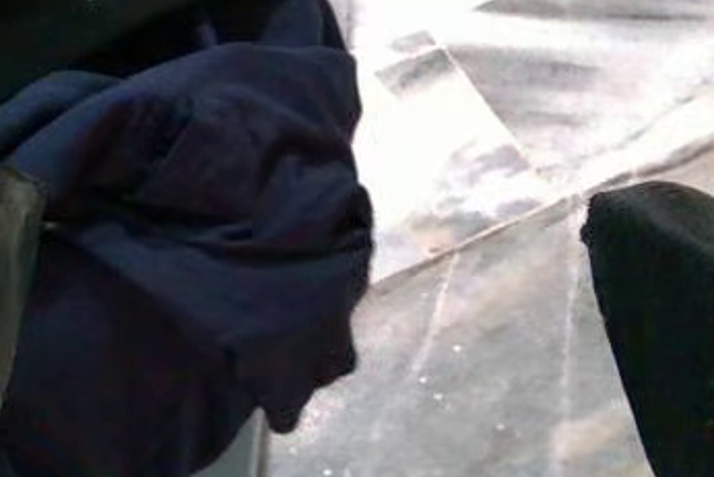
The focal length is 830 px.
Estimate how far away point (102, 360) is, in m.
0.307
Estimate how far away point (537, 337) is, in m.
0.911
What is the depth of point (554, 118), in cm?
109.6
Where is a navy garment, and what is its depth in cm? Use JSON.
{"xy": [199, 285], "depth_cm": 30.8}
